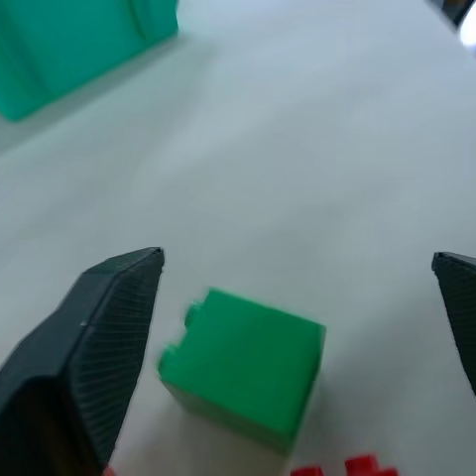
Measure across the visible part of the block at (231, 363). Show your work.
Real size ≈ 4.0 cm
Opposite edges: (176, 344), (311, 391)
Size in pixels = √((311 − 176)² + (391 − 344)²) = 143 px
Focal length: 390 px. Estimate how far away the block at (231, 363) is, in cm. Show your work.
Depth = focal length × real size / size in pixels = 390 × 4.0 / 143 = 10.9 cm
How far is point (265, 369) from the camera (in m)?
0.106
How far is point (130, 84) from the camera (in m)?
0.280
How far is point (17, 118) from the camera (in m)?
0.254
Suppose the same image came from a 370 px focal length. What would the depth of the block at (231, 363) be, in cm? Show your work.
Depth = focal length × real size / size in pixels = 370 × 4.0 / 143 = 10.3 cm
